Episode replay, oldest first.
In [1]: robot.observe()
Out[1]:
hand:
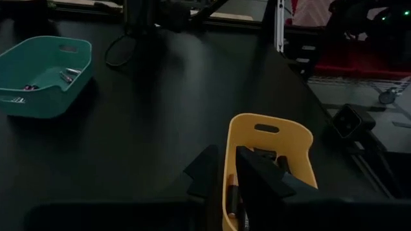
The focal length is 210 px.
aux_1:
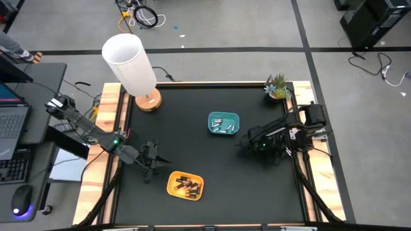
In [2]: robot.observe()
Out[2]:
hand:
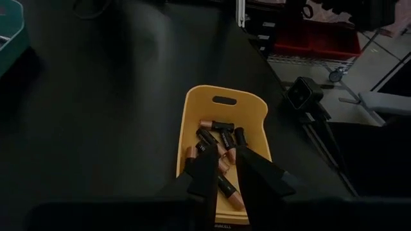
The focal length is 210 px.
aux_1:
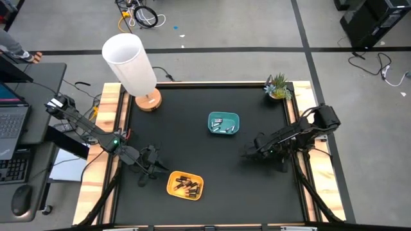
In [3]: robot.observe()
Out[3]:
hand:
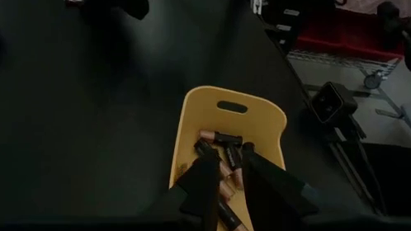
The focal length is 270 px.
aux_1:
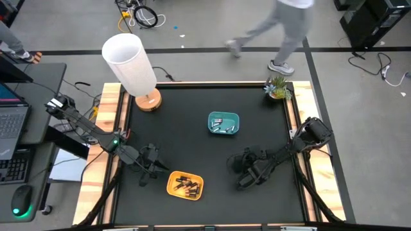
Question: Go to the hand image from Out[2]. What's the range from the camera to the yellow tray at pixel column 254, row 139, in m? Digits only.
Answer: 0.272

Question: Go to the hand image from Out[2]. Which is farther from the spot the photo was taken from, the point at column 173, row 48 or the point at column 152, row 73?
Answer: point at column 173, row 48

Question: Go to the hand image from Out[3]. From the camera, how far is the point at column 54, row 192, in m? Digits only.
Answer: 0.221

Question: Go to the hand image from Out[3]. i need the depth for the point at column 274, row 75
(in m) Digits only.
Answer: 0.433

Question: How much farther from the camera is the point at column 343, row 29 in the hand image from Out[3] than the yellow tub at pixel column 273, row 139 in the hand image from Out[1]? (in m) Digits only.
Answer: 1.801

